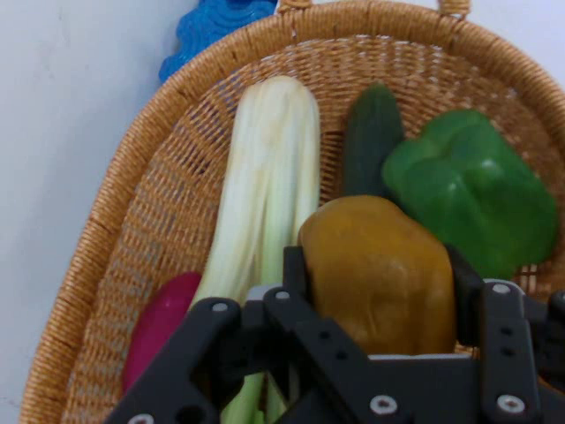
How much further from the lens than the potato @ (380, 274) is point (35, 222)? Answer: Behind the potato @ (380, 274), at a greater camera distance, sits point (35, 222), by 264 mm.
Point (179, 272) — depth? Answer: The photo places point (179, 272) at a depth of 356 mm.
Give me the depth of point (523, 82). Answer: Looking through the camera, point (523, 82) is about 290 mm away.
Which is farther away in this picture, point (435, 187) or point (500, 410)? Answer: Of point (435, 187) and point (500, 410), the one sitting further away is point (435, 187).
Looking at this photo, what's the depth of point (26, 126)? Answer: In this image, the depth of point (26, 126) is roughly 432 mm.
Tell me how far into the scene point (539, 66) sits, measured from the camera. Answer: Point (539, 66) has a depth from the camera of 280 mm.
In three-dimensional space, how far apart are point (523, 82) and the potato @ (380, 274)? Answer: Going straight from point (523, 82) to the potato @ (380, 274) covers 182 mm.
